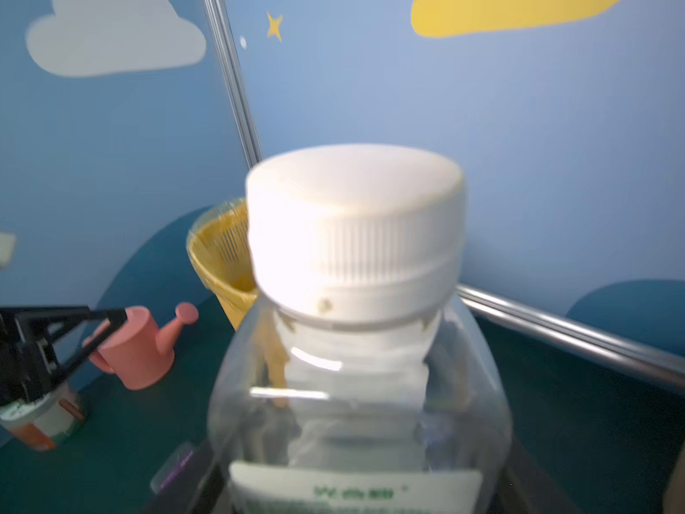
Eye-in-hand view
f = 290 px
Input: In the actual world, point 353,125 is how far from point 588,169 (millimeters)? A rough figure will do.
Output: 380
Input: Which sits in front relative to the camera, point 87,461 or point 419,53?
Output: point 419,53
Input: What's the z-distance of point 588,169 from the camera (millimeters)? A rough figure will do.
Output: 371
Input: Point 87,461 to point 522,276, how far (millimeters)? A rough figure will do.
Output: 781
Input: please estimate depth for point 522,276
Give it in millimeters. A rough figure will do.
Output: 510
